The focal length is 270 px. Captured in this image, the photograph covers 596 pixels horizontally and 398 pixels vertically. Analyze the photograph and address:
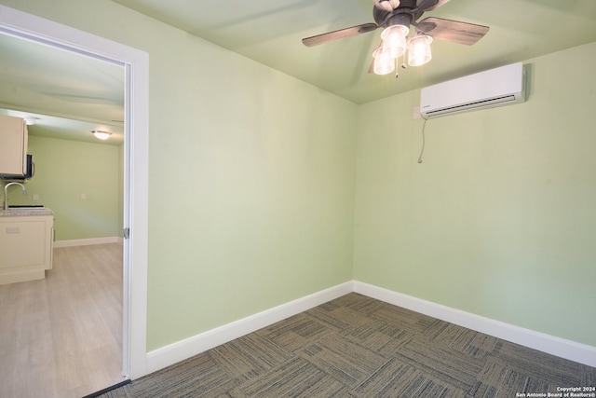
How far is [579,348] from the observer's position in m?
2.05

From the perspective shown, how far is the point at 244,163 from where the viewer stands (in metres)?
2.35

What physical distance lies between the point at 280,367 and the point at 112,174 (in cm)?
657

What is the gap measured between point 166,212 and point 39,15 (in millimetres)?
1271

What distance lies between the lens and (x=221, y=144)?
7.18ft

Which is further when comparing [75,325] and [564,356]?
[75,325]

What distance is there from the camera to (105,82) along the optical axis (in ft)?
9.00

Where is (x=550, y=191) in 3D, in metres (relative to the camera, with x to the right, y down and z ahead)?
(2.06, -0.06, 2.19)

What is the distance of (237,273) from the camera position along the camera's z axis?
2344 mm

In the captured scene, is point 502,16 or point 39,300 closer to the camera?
point 502,16

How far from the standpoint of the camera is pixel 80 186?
607 cm

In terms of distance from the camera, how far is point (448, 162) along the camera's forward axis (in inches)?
107

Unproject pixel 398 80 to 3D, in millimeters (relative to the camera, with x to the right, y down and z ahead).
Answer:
(1012, -1195, 2707)

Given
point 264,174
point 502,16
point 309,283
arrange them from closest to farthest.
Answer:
point 502,16 < point 264,174 < point 309,283

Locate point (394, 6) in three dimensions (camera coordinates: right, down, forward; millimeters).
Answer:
(454, -904, 1262)

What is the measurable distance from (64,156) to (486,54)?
7.62 m

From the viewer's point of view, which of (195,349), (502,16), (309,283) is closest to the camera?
(502,16)

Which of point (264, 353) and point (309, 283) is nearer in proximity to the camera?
point (264, 353)

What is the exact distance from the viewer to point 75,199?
6.03m

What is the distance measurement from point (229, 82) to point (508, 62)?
7.89ft

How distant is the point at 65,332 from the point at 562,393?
3.85 meters

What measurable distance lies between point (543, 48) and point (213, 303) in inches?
130

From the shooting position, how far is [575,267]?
6.86ft
